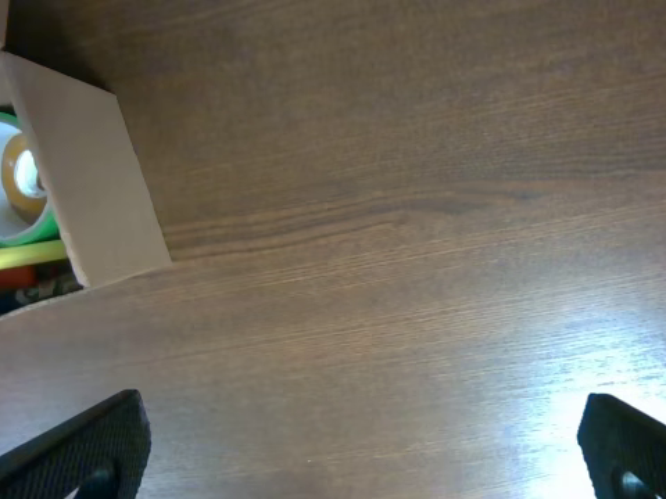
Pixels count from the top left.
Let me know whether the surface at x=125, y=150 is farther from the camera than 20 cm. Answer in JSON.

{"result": true}

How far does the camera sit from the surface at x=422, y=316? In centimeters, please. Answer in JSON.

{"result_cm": 34.1}

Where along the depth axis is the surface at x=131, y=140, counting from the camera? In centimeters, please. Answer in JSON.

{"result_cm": 35.7}

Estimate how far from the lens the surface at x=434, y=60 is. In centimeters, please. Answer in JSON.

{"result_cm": 32.2}

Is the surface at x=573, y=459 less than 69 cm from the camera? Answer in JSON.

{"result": true}

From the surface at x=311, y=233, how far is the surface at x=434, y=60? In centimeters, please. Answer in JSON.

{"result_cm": 15.7}

